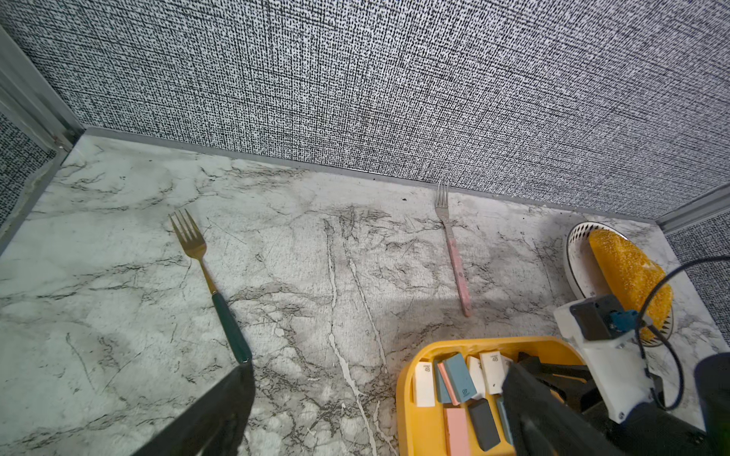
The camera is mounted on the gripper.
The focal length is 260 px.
* **forward gap from fingertips along the gripper's pointing direction to the green-handled fork at <191, 239> (millimeters):** 211
* **forward gap from fingertips along the gripper's pointing direction to the pink-handled fork at <442, 190> (millimeters):** 366
* **the green-handled fork at <191, 239> side relative to gripper (left/right):** left
* **end effector lateral offset to the pink-handled fork at <442, 190> (millimeters):** right by 122
